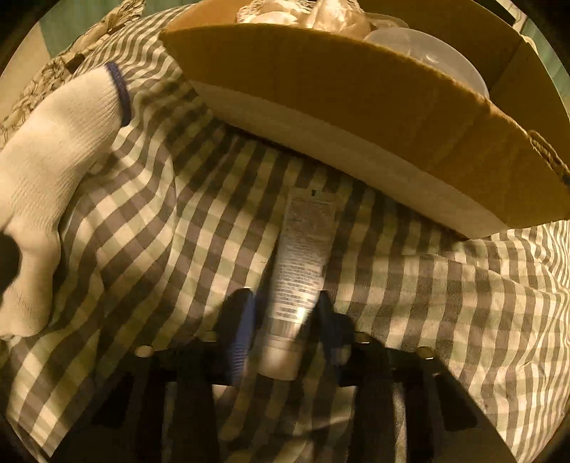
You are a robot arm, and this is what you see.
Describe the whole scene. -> A slim, pale tube lies on a wrinkled checked cloth, between the dark fingers of a gripper. An open box holding some clear and crumpled items is at the top, and a soft white fabric item with a dark edge is on the left.
What's the range from the camera to the point at 148,230 (cm)? Digits only. -> 10.6
How much deeper does the white tube at 299,270 sit in the image than the cardboard box at 356,106 (cm)? Digits only. -> 5.1
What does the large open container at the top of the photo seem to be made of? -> It seems to be made of cardboard.
I need to know if the point at 326,384 is closer than 6 centimetres to the camera. Yes or no? -> No.
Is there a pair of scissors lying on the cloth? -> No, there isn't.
